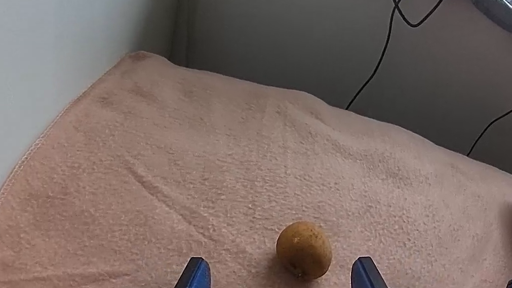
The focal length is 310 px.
The z-distance from the camera to the small brown russet fruit seen at (302,245) is 14.5cm.
Side to side, the width of the small brown russet fruit seen at (302,245) is about 3.0cm.
